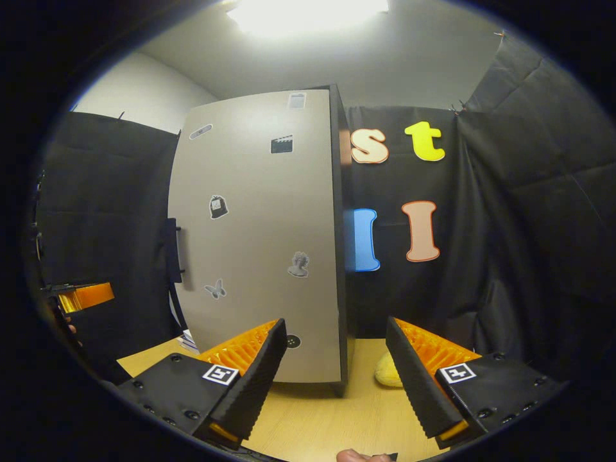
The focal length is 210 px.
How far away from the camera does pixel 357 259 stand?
0.795m

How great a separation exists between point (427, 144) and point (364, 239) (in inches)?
24.66

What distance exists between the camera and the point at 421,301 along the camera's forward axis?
0.776 m

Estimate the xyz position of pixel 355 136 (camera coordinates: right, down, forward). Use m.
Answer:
(0.202, -0.494, 0.832)

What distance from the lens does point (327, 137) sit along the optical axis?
32.7cm

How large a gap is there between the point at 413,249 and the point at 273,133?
2.441 feet

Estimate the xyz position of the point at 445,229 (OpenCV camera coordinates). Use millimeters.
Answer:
(610, -12, 769)

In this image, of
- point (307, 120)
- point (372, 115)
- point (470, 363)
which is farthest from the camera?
point (372, 115)

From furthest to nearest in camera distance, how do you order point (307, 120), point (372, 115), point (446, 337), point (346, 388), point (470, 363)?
point (372, 115) > point (446, 337) > point (346, 388) > point (307, 120) > point (470, 363)

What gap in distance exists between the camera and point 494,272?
588 mm

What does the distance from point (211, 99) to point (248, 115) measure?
2562mm

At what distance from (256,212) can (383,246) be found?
616mm

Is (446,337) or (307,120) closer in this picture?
(307,120)

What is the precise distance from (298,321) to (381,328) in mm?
650

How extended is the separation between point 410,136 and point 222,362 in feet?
3.558

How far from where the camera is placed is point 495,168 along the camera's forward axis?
1.653 ft

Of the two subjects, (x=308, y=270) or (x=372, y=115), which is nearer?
(x=308, y=270)

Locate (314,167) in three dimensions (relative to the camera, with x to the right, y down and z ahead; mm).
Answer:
(8, -121, 333)

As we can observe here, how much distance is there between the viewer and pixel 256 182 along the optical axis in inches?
13.70

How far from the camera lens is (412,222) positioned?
2.601 ft

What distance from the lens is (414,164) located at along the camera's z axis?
801mm

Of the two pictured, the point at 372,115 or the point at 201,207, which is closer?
the point at 201,207

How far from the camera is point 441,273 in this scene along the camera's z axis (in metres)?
0.767
